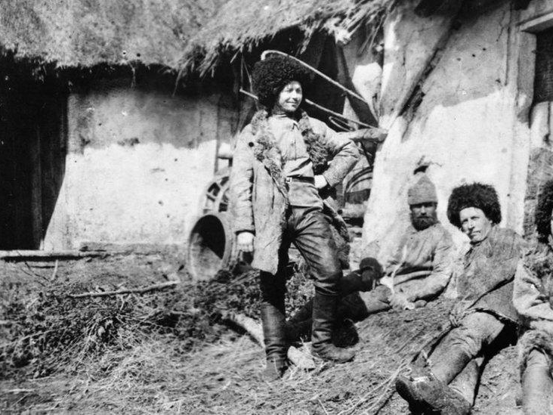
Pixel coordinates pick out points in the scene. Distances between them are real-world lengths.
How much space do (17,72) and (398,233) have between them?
226 inches

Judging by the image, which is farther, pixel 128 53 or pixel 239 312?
pixel 128 53

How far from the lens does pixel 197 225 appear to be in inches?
313

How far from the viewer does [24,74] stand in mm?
8910

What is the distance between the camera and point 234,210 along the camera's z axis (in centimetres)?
426

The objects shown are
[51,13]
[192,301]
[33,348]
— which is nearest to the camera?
[33,348]

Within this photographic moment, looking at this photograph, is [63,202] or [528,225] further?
[63,202]

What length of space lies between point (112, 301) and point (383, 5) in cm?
368

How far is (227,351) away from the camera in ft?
16.9

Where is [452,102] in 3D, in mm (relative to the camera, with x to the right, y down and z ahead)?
(1640, -976, 5973)

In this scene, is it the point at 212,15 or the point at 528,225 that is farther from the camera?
the point at 212,15

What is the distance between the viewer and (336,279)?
13.4 ft

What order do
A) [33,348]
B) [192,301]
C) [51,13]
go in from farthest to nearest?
[51,13]
[192,301]
[33,348]

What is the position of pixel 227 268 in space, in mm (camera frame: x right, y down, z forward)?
(-544, 686, 7319)

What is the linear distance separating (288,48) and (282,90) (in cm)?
386

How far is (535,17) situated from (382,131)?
186 cm

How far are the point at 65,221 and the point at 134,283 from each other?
2.86 meters

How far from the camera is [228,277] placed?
23.2 feet

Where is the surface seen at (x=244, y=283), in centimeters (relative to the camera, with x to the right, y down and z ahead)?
(-31, 73, 634)

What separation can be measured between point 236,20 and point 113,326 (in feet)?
16.1

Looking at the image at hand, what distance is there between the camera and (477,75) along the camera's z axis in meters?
5.75

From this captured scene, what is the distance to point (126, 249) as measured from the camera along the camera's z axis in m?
9.12

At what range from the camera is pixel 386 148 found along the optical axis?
660cm
